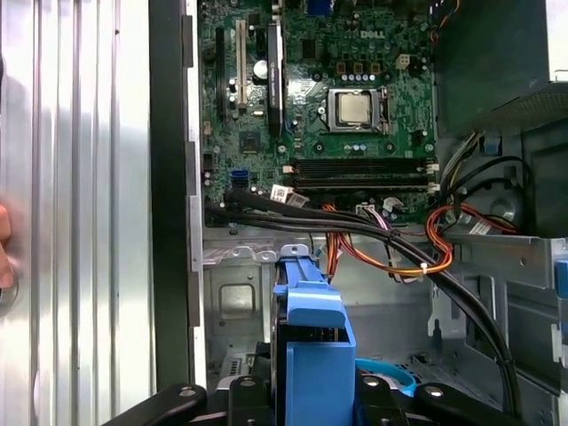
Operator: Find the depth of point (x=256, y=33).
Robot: 358mm.
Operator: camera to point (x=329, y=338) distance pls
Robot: 114mm.
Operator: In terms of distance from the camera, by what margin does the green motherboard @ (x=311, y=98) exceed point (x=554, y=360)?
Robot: 142mm.
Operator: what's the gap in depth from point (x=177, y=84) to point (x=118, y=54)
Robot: 171mm.
